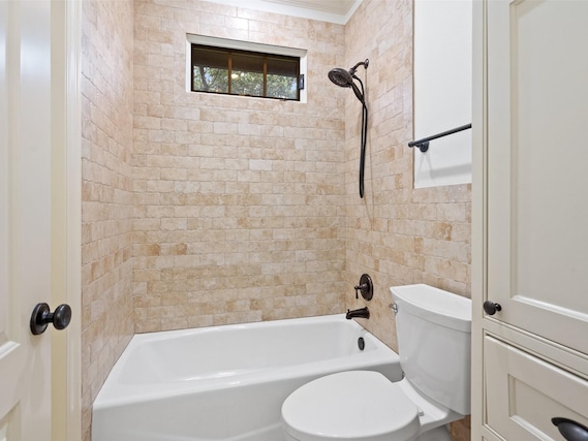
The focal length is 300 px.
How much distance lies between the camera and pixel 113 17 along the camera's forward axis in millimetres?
1557

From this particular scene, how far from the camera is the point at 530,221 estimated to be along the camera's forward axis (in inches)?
26.2

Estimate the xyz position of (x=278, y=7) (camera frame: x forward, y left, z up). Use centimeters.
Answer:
(222, 11, 156)

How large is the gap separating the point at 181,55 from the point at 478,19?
189 cm

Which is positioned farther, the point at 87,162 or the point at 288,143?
the point at 288,143

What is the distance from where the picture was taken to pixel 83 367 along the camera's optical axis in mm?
1175

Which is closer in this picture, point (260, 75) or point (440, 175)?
point (440, 175)

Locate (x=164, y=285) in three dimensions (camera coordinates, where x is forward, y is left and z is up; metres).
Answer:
(2.06, 0.88, -0.45)

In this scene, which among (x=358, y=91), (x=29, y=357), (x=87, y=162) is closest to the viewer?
(x=29, y=357)

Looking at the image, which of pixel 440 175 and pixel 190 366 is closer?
pixel 440 175

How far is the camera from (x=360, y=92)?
2.03 metres

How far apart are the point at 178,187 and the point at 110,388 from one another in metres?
1.21

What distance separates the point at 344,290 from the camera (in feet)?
7.86

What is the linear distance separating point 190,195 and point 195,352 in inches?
42.1

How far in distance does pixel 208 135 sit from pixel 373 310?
1.63 m

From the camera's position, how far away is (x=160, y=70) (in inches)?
79.6

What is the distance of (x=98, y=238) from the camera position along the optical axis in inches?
53.4

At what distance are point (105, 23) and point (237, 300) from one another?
1767mm

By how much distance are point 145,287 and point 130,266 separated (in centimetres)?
18

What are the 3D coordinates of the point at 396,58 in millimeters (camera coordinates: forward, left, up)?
(1747, -590, 937)

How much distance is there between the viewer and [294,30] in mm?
2260

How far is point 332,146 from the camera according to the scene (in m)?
2.37

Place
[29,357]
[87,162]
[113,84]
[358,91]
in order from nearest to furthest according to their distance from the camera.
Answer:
1. [29,357]
2. [87,162]
3. [113,84]
4. [358,91]
